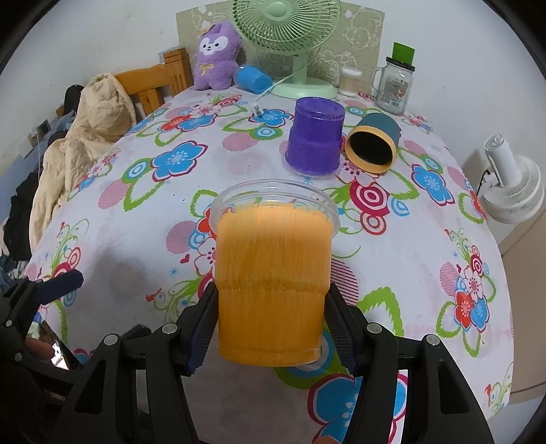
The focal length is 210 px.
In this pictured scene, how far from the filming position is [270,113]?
0.342 m

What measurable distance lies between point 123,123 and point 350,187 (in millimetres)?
813

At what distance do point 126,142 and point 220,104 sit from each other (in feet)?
0.710

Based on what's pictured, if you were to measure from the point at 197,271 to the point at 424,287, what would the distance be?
0.205 m

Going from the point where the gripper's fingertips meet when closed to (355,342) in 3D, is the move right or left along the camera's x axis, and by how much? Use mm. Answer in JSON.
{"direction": "right", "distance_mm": 31}

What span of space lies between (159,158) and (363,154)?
295mm

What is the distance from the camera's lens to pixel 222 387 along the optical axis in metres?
0.115

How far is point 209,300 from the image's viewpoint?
0.317 ft

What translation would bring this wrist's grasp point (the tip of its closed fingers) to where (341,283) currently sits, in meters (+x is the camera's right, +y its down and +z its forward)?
(0.056, 0.004, 0.031)

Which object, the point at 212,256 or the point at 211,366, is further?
the point at 212,256

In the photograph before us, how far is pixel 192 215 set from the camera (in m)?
0.203

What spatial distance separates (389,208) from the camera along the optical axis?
20.7 centimetres

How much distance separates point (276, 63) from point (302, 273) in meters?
0.630

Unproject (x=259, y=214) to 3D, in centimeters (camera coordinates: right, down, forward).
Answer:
(-0.5, -0.8, 9.1)

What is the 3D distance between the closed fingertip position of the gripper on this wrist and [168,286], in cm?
9.4

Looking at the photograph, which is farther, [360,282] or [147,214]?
[147,214]

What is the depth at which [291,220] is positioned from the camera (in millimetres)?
91

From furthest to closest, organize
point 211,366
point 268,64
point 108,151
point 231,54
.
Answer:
point 268,64 → point 231,54 → point 108,151 → point 211,366

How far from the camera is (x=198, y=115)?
35.3cm

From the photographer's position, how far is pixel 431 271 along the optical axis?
0.161 m

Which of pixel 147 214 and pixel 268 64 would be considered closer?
pixel 147 214

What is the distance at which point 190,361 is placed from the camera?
2.49 inches

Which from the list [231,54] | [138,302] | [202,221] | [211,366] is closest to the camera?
[211,366]

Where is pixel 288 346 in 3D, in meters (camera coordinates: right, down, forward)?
(0.007, 0.048, 0.080)

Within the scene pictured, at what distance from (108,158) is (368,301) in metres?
0.459

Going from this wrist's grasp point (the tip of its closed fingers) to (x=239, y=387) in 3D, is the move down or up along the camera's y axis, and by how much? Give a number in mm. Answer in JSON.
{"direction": "down", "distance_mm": 70}

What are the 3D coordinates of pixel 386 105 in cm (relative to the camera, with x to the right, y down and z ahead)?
(27.2, -30.4, 37.3)
